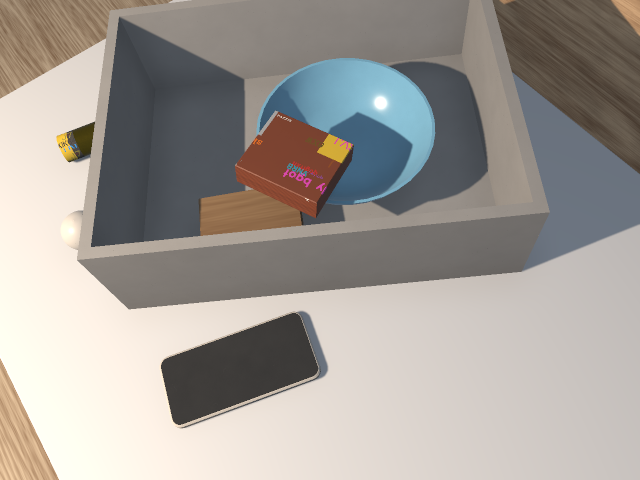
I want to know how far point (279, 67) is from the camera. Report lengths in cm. 74.3 cm
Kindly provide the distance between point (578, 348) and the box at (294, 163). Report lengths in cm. 31.5 cm
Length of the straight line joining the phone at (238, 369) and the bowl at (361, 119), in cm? 30.0 cm
